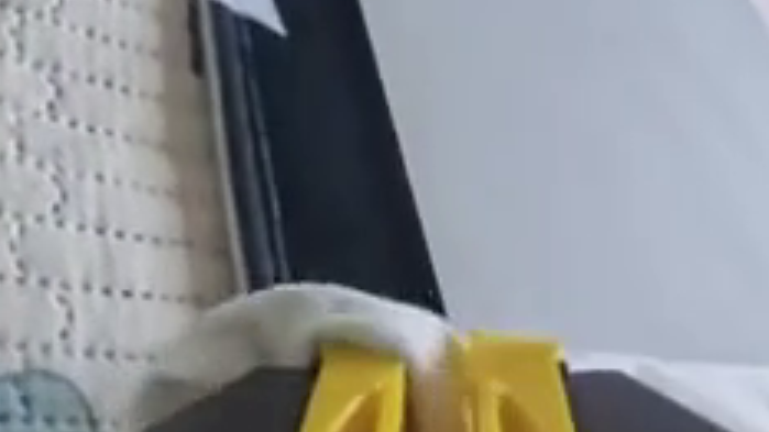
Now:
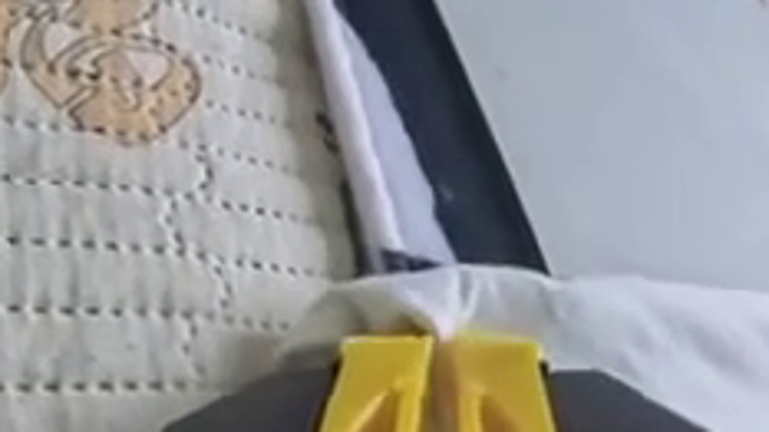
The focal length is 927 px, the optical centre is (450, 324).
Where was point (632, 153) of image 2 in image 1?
[503, 1]
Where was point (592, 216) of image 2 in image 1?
[437, 28]
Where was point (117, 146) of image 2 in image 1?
out of view
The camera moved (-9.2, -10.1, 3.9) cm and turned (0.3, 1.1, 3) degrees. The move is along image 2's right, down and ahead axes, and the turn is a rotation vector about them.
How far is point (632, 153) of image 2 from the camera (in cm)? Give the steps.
Same point in image 1: (503, 1)
Lens distortion: too large to triangulate
Depth by eye ≈ 52.1 cm
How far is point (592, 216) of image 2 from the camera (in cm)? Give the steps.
Same point in image 1: (437, 28)
Lens distortion: too large to triangulate
Depth by eye ≈ 44.0 cm
